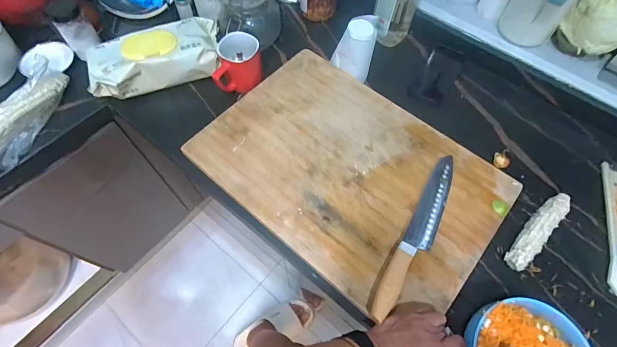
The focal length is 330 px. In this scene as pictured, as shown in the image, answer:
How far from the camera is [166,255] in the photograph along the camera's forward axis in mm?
1227

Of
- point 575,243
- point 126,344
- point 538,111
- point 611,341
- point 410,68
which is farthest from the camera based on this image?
point 126,344

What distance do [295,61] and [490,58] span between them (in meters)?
0.403

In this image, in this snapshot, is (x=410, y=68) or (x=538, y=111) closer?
(x=538, y=111)

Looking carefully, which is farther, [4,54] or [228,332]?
[228,332]

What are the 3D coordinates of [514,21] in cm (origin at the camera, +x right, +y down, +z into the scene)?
(41.2, -30.5, 67.1)

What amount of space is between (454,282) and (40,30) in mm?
961

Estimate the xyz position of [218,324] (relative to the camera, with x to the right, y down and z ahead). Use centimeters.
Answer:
(-31.6, 52.9, 117.3)

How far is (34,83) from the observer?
59.4 centimetres

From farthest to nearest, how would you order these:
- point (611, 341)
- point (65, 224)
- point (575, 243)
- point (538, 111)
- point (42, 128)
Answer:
1. point (65, 224)
2. point (538, 111)
3. point (42, 128)
4. point (575, 243)
5. point (611, 341)

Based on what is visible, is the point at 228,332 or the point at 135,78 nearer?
the point at 135,78

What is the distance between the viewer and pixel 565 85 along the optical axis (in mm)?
645

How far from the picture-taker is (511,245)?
21.05 inches

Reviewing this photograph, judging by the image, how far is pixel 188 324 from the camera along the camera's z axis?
3.912 feet

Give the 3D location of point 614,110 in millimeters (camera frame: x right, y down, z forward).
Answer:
(566, -117, 619)

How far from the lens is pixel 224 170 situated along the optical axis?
56.7cm

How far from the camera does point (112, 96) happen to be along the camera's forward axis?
0.621 metres

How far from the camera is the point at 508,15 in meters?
0.676

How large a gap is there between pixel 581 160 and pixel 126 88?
861 mm

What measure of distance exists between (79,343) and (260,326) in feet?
1.974

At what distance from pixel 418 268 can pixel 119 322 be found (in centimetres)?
110.5

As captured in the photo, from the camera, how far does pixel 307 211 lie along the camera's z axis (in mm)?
538

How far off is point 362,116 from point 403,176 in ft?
0.450
